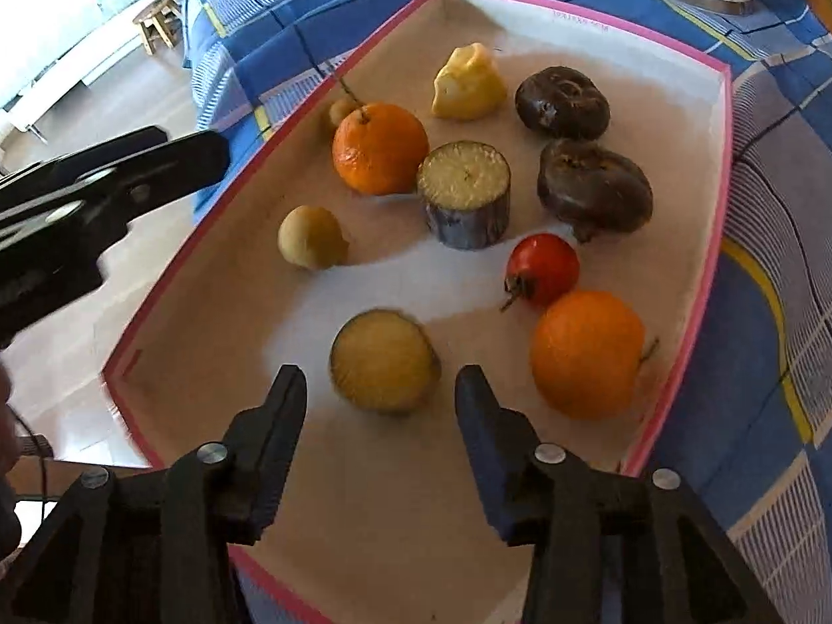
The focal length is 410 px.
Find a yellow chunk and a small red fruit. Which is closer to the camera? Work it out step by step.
Yellow chunk: at (469, 84), depth ~ 17.3 cm
Small red fruit: at (543, 269), depth ~ 12.8 cm
Depths: 12.8 < 17.3
Answer: small red fruit
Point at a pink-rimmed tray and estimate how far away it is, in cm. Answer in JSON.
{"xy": [715, 214], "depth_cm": 11.3}
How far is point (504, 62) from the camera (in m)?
0.207
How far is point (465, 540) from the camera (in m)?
0.114
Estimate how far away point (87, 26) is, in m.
1.429
